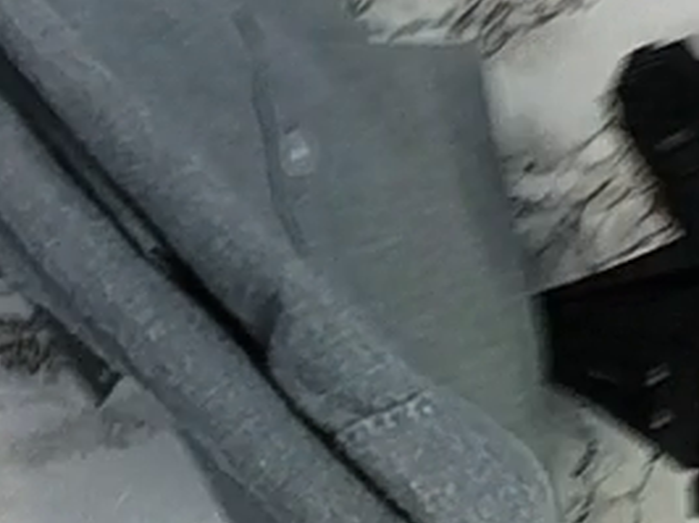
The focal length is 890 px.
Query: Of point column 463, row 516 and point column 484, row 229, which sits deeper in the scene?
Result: Point column 484, row 229
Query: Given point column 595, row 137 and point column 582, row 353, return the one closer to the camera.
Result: Point column 582, row 353
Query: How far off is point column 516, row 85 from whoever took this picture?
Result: About 0.326 metres
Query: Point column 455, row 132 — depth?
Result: About 0.311 metres
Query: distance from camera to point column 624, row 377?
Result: About 0.280 metres
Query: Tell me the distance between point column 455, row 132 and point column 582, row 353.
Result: About 0.089 metres
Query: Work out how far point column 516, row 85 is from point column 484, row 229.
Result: About 0.060 metres
